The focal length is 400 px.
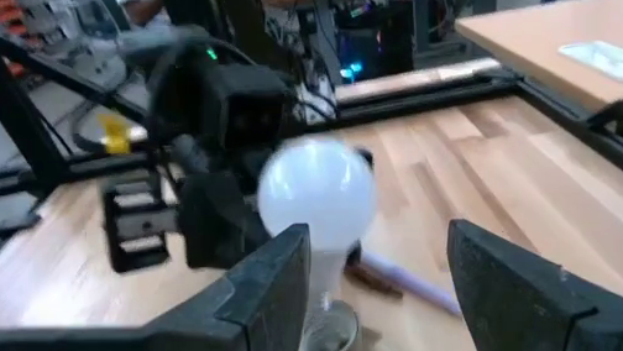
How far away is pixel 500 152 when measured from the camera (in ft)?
1.555

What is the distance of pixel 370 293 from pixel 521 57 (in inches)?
23.42

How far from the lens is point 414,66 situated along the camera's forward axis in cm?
261.7

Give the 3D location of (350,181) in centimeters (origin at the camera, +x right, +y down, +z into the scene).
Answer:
(2.0, 0.3, 19.6)

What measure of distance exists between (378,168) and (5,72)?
1.633 ft

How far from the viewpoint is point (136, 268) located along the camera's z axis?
0.234m

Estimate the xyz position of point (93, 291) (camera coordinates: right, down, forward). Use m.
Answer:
(-0.213, 0.114, 0.412)

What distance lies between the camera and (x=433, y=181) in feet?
1.483

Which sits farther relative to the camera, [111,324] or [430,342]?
[111,324]

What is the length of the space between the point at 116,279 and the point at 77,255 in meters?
0.086

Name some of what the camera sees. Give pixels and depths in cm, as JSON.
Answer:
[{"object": "lightbulb", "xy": [317, 197], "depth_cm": 18.9}]

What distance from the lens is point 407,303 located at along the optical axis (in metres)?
0.316

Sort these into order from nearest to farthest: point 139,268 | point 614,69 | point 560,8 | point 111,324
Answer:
point 139,268 → point 111,324 → point 614,69 → point 560,8

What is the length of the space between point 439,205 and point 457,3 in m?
2.867

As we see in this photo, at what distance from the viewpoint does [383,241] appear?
384mm

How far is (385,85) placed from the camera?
0.691 metres

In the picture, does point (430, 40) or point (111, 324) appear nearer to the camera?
point (111, 324)

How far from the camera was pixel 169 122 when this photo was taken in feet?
0.918
